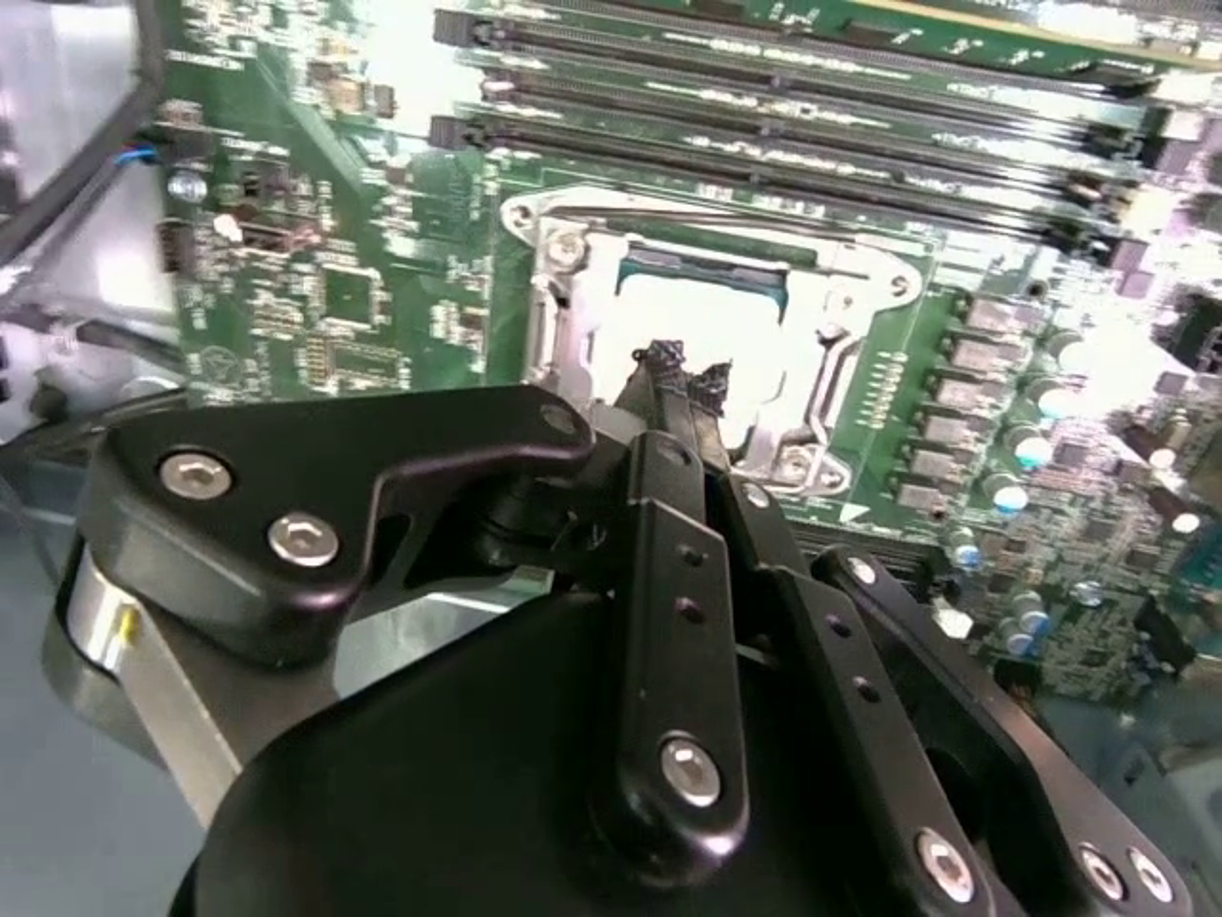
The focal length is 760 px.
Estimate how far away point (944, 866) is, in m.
0.064
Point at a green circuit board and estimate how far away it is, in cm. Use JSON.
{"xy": [944, 211], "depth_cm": 17.3}
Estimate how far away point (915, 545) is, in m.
0.217
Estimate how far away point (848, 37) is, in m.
0.154
